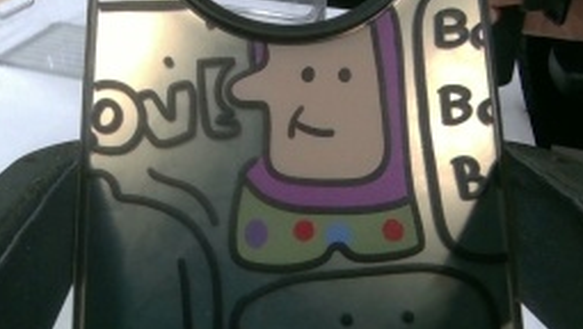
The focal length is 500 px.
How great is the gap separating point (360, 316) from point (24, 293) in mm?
51

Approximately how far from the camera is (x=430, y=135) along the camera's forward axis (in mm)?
86

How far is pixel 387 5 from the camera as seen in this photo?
3.48 inches

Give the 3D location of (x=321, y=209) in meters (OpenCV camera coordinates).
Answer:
(0.005, 0.007, 0.083)

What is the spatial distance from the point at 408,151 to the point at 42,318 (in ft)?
0.21

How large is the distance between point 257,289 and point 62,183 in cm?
3.5

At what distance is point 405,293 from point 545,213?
24 millimetres

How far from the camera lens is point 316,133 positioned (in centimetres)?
8.4

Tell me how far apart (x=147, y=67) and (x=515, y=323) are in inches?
2.90

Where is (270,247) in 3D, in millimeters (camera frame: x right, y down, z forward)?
(-4, 13, 81)

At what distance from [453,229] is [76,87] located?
328 mm

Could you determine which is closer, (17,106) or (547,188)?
(547,188)

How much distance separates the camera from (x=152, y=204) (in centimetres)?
7.9

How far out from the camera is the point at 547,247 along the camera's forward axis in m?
0.08

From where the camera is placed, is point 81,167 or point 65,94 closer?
point 81,167

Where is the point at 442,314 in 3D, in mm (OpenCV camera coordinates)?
(24, 24, 84)

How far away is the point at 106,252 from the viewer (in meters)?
0.08

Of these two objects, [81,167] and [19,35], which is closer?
[81,167]

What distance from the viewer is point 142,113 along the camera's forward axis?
0.264ft

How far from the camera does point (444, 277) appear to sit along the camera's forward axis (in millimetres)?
84

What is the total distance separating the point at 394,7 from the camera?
89 millimetres
